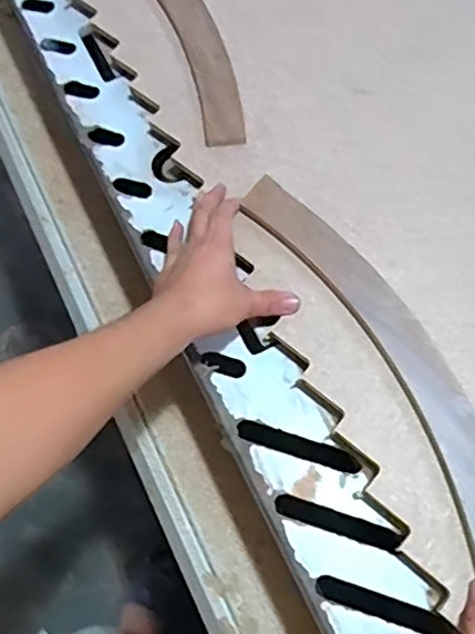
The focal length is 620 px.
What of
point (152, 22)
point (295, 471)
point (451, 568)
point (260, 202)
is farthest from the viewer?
point (152, 22)

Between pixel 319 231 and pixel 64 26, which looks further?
pixel 64 26

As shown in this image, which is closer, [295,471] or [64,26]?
[295,471]

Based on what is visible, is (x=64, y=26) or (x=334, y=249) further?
(x=64, y=26)

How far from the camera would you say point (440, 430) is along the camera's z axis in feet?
1.882

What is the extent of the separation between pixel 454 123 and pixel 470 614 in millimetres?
495

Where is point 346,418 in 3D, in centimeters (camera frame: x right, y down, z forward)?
(10.2, 9.6, 59.1)

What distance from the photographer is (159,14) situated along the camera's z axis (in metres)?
0.759

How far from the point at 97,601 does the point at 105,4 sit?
117.7 cm

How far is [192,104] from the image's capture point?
2.380ft

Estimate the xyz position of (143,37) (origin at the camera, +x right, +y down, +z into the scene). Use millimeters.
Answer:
(-114, -339, 759)

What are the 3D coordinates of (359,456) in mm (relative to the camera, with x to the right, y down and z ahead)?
(114, 131, 588)

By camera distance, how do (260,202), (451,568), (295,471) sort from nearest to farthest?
(451,568) → (295,471) → (260,202)

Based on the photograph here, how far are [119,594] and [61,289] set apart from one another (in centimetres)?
84.4

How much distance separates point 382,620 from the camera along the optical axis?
55.4 centimetres

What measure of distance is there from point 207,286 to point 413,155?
293 mm

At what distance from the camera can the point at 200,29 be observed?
0.747 metres

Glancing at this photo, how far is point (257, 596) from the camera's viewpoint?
692mm

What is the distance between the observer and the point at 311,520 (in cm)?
58.7

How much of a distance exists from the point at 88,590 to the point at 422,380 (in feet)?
3.521

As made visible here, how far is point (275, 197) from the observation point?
26.26 inches

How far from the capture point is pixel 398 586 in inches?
22.18

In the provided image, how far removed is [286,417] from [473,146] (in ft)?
1.180
